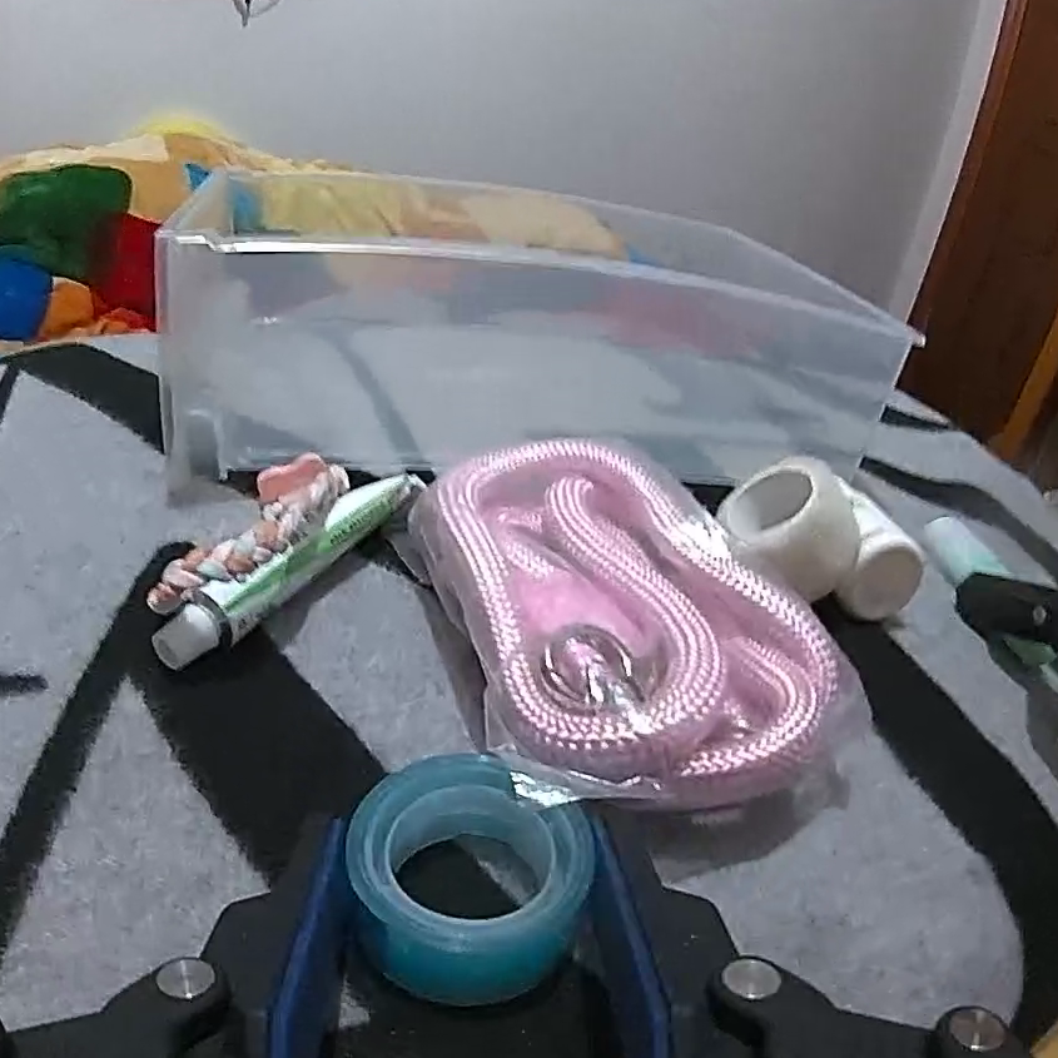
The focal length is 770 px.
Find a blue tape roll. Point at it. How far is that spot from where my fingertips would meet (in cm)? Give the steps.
Where the fingertips would meet: at (469, 841), depth ≈ 13.1 cm
Blue tape roll: at (440, 958), depth ≈ 10.3 cm
Ahead = object depth - fingertip depth = 10.3 - 13.1 = -2.8 cm
Right of the fingertips ≈ -0.4 cm
Down from the fingertips ≈ 1.1 cm
Total distance = √(ahead² + right² + down²) = √((-2.8)² + (-0.4)² + 1.1²) = 3.0 cm
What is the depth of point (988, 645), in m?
0.21
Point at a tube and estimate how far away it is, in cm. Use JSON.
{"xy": [223, 614], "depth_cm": 15.9}
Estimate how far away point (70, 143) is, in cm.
122.4
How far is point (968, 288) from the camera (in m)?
1.80
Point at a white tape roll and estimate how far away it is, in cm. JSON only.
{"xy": [800, 506], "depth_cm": 20.1}
